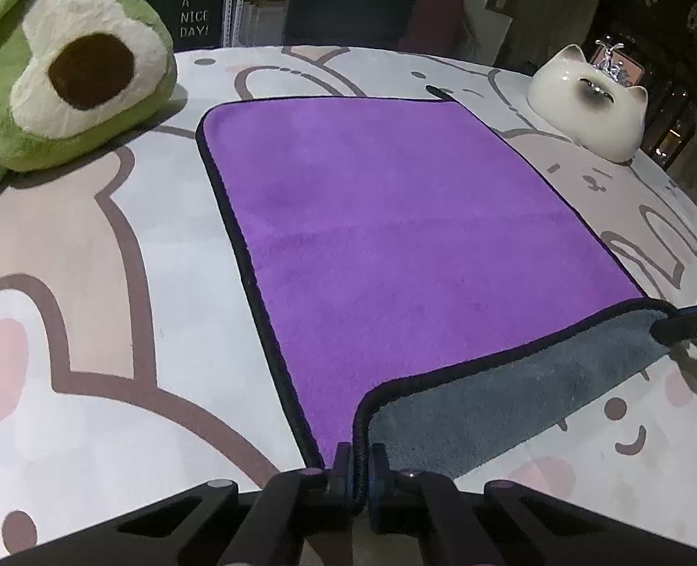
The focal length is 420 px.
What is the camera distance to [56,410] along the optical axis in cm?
14.8

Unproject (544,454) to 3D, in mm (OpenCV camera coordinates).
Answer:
(99, 82, 178)

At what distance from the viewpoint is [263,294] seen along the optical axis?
0.204 meters

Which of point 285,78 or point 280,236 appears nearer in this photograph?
point 280,236

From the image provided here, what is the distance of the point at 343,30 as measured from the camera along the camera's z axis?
1042 millimetres

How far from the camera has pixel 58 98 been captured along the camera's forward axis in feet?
0.706

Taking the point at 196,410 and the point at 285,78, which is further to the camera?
the point at 285,78

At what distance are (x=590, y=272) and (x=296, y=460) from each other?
0.256 m

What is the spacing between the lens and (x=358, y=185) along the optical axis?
0.280 meters

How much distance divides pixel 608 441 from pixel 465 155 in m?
0.258

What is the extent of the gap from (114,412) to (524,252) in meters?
0.266

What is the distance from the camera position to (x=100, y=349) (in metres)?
0.173

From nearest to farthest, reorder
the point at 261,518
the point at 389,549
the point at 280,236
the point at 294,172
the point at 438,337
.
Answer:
the point at 261,518 < the point at 389,549 < the point at 438,337 < the point at 280,236 < the point at 294,172

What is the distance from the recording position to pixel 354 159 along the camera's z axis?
0.303 metres

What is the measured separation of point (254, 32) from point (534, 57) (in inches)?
82.25

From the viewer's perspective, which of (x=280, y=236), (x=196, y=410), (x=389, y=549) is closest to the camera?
(x=389, y=549)

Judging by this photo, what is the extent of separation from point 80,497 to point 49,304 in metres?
0.107

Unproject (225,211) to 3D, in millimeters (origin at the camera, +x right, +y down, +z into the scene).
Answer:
(-74, -45, 242)

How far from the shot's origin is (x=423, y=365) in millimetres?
194

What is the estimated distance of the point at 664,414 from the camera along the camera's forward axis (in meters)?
0.213

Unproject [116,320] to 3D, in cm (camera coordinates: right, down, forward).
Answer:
(-11.5, 1.5, 18.5)

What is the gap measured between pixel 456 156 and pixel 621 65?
0.378 metres

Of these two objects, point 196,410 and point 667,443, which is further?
point 667,443
